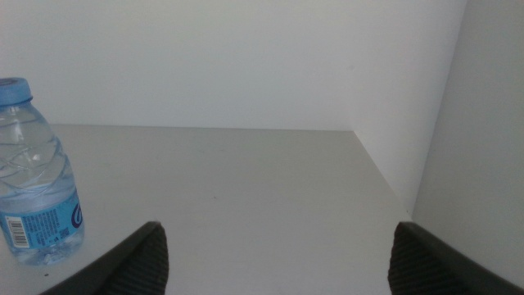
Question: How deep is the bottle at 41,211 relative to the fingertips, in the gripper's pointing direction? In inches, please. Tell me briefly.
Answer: 7 inches.

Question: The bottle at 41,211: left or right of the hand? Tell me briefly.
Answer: The bottle at 41,211? left.

